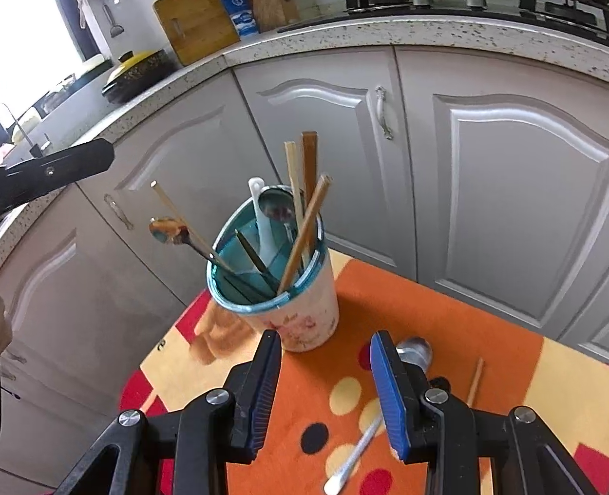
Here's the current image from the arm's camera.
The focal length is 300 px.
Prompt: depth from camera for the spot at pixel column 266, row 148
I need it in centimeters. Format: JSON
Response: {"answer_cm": 85.0}

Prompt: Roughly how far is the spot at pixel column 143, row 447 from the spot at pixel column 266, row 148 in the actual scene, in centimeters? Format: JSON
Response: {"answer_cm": 86.6}

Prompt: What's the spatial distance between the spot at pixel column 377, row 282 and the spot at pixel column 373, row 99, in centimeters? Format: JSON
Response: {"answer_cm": 34.2}

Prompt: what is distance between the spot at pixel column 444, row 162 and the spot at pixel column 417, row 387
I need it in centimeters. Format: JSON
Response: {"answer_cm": 50.4}

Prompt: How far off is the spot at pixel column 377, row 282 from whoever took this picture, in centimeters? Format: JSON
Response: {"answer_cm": 35.8}

